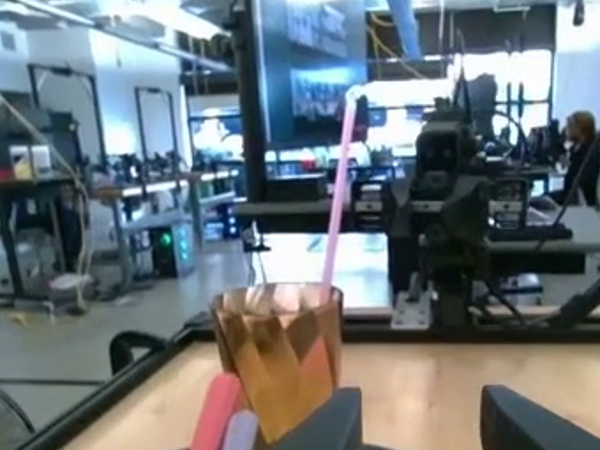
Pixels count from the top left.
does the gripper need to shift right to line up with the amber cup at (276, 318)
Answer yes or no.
No.

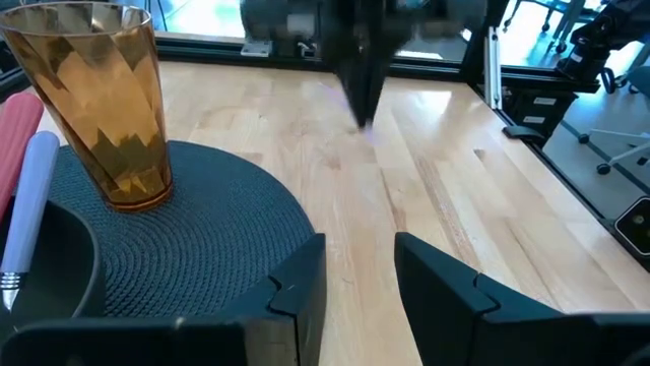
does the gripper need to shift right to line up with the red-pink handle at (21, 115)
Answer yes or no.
No.

